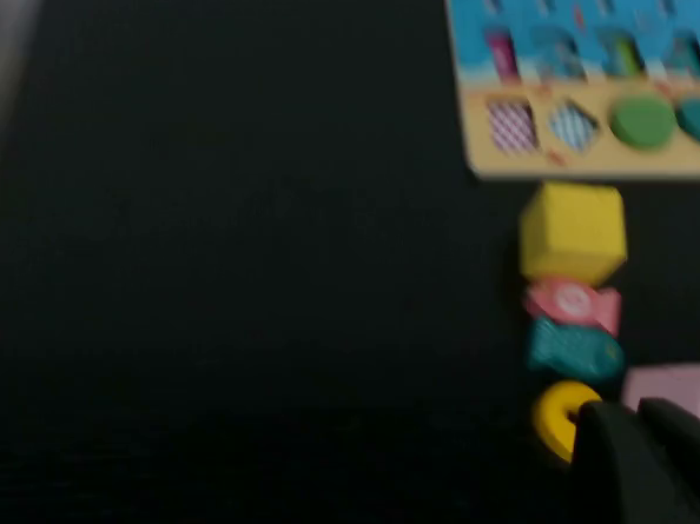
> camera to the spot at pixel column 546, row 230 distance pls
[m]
0.359 metres
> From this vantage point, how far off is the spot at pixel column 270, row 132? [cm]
41.1 centimetres
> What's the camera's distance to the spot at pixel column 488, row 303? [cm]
37.0 centimetres
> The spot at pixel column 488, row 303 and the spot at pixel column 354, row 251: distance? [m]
0.075 metres
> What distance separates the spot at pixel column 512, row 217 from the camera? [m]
0.399 metres
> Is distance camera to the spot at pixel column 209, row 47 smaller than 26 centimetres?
no
